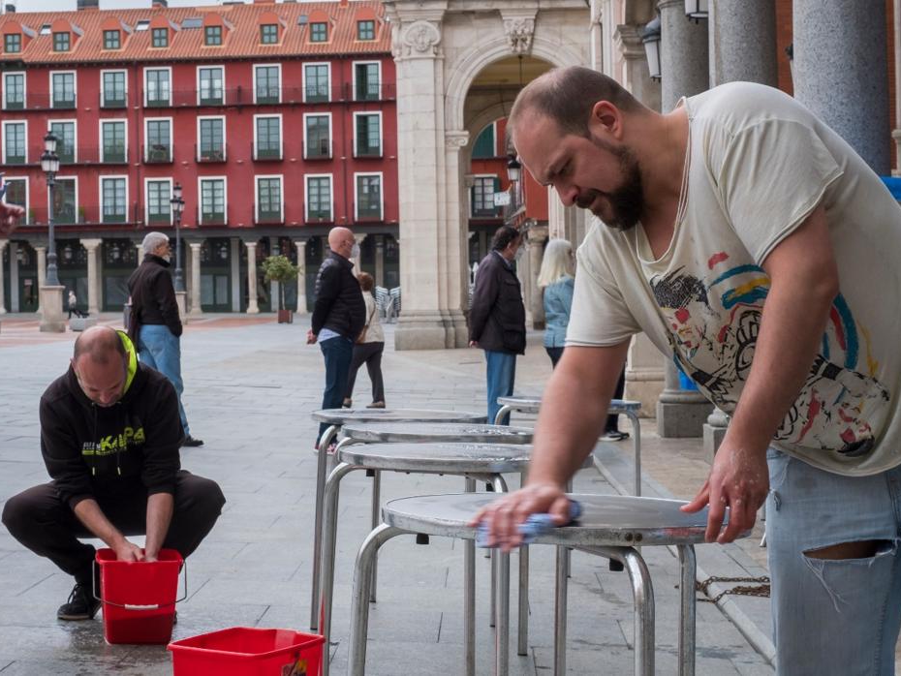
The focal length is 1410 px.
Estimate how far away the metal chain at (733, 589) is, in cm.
567.6
